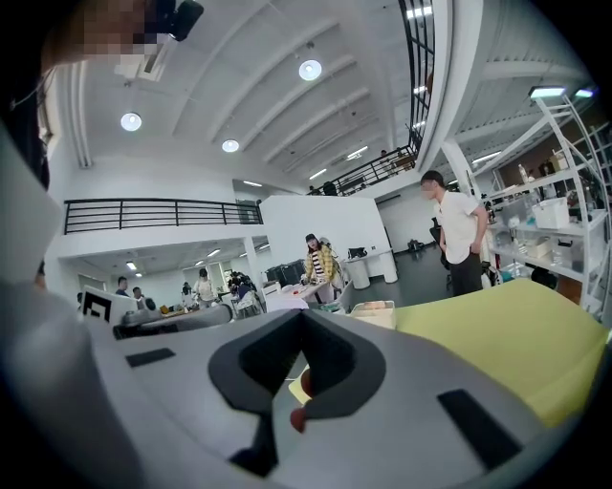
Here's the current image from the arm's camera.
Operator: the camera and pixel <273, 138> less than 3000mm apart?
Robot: No.
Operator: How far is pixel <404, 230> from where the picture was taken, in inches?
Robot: 202.4in.
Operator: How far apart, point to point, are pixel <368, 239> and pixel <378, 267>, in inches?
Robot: 31.7in.
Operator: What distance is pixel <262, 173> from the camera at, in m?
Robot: 6.593m.
